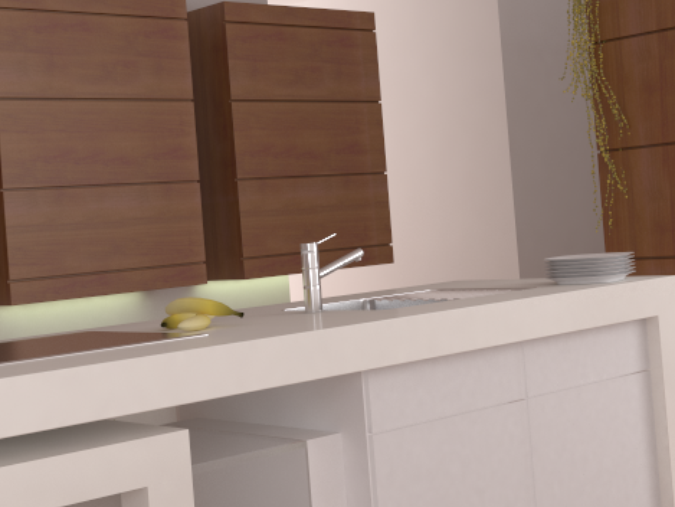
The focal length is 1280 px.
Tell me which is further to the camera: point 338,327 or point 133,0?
point 133,0

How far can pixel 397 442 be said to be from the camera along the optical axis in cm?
282

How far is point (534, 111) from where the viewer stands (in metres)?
7.41

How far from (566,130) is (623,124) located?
3.01 meters

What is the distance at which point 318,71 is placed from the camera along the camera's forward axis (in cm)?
580

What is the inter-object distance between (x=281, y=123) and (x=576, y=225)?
264 centimetres

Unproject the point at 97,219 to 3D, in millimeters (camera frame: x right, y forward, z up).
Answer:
(-941, 4996, 133)

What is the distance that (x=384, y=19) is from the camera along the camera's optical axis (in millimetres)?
7900

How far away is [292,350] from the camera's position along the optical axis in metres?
2.58

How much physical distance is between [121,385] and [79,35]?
2942 millimetres

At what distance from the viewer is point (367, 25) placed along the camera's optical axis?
237 inches

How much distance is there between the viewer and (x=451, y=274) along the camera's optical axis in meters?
7.65

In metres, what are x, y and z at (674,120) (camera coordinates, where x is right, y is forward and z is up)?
(1.18, 4.47, 0.47)

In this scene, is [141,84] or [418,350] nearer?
[418,350]

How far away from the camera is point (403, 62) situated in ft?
25.6

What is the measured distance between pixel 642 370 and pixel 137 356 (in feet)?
5.36

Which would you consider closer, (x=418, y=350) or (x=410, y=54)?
(x=418, y=350)

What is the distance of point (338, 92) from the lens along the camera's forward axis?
5879 millimetres

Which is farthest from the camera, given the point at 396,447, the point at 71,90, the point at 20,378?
the point at 71,90

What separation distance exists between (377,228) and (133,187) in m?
1.36

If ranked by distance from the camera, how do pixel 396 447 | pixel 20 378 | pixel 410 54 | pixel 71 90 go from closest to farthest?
pixel 20 378, pixel 396 447, pixel 71 90, pixel 410 54

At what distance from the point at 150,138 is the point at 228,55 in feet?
1.84

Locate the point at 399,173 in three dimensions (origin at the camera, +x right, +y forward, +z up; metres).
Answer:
(0.38, 7.91, 0.50)
